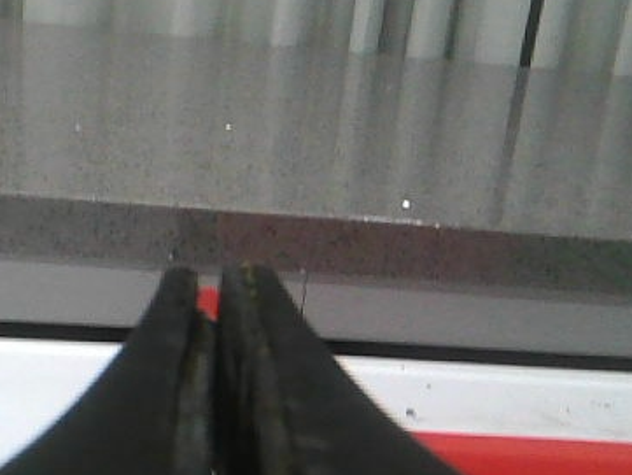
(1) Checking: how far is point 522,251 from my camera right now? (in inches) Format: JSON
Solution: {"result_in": 22.4}
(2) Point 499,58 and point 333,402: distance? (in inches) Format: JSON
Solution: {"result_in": 46.8}
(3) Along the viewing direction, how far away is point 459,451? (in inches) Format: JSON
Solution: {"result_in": 17.7}
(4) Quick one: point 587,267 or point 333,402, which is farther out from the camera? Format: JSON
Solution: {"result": "point 587,267"}
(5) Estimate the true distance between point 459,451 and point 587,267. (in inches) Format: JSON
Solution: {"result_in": 7.4}
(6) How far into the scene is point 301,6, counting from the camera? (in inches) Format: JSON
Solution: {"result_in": 44.7}
